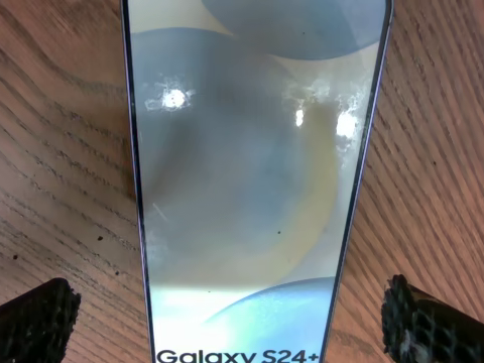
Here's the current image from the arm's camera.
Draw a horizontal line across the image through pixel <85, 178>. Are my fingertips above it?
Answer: No.
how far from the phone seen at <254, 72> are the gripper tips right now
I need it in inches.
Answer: Distance is 2.7 in.
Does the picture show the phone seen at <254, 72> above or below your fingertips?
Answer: The phone seen at <254, 72> appears above the fingertips in the picture.
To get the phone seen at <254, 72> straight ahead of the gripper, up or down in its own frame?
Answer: It's up.
